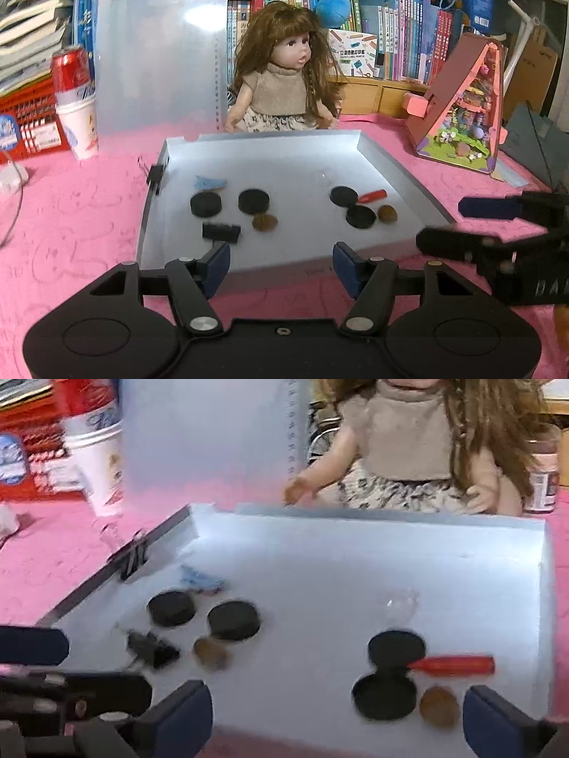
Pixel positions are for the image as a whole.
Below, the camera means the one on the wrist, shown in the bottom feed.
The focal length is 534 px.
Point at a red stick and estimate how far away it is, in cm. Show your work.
Location: (453, 663)
Edges: (409, 667), (495, 665)
Span in pixels = √((495 − 409)² + (667 − 665)²) = 86 px
Physical span ≈ 4.8 cm
Depth = focal length × physical span / span in pixels = 534 × 4.8 / 86 = 29.8 cm
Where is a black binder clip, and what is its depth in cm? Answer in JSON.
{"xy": [150, 650], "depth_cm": 30.7}
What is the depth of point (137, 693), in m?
0.197
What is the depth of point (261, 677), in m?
0.299
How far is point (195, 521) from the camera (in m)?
0.461
